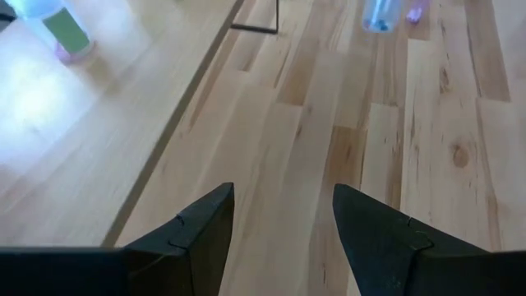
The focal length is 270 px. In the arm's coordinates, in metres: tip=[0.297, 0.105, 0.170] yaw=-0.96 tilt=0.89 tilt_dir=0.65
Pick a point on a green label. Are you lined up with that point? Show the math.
Green label: pixel (66, 31)
Where the gripper would land if lowered straight down: (286, 264)
Gap right in the picture ≈ -0.159 m
Gap up in the picture ≈ 0.138 m
Picture right, in the arm's axes = (cos(yaw), sin(yaw)) = (cos(-0.96), sin(-0.96)) = (0.574, -0.819)
Picture up, in the arm's axes = (-sin(yaw), cos(yaw)) = (0.819, 0.574)
Move = gap right × picture right + gap up × picture up = -0.159 × (0.574, -0.819) + 0.138 × (0.819, 0.574) = (0.022, 0.209) m
Goal = tip + move = (0.297, 0.105) + (0.022, 0.209) = (0.319, 0.314) m
Length of the move = √(0.022² + 0.209²) = 0.210 m
Lined up (within 0.02 m)? 0.210 ≥ 0.02, so no
